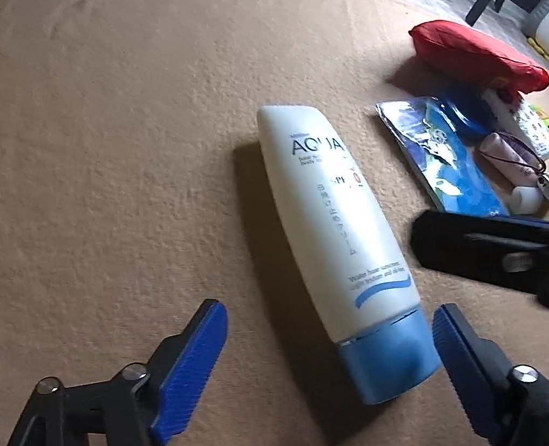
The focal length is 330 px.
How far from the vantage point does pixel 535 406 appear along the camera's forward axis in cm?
4.7

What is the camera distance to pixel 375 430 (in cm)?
12.4

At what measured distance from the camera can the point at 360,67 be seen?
214 millimetres

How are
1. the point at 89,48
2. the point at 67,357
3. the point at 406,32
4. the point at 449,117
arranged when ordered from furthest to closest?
the point at 406,32 > the point at 449,117 > the point at 89,48 > the point at 67,357

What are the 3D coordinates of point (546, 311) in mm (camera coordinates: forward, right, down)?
(167, 184, 65)

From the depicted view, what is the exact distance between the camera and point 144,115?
16.3 centimetres

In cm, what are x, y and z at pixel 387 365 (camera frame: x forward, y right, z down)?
(11.2, 4.1, 5.4)

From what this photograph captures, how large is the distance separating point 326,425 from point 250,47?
0.22 m

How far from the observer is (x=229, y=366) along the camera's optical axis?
0.13 metres

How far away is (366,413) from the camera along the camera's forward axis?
12.7cm

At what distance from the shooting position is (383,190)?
0.572 ft

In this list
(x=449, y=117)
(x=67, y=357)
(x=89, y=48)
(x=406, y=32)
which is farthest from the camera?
(x=406, y=32)

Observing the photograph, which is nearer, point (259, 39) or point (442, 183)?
point (442, 183)

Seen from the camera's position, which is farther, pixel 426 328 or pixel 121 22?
pixel 121 22

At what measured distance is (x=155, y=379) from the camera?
74mm

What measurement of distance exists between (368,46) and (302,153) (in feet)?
0.51

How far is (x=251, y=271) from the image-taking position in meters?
0.14

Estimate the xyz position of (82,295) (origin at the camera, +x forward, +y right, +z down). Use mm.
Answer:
(124, -84, 31)

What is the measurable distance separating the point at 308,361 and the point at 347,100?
155 millimetres

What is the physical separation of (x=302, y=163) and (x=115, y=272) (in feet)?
0.30

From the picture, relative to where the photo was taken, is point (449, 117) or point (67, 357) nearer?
point (67, 357)

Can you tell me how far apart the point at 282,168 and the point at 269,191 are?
0.072 feet

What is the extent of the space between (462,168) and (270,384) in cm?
17.3
